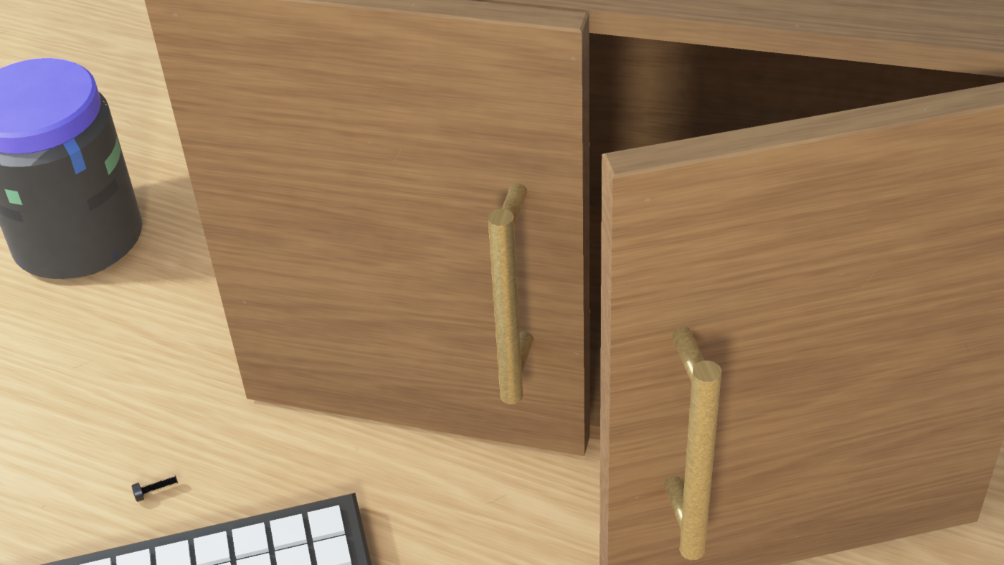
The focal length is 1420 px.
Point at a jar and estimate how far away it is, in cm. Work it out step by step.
Location: (62, 172)
Endpoints: (23, 61), (86, 275)
Size in the image = √((86 − 23)² + (275 − 61)²) = 223 px
Physical size ≈ 13.2 cm
Depth = focal length × physical size ÷ size in the image = 1420 × 13.2 ÷ 223 = 84.1 cm
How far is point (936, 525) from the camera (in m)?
0.700
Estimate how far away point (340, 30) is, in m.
0.592
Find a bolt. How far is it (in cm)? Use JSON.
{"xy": [150, 487], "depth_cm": 74.0}
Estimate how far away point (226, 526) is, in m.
0.711
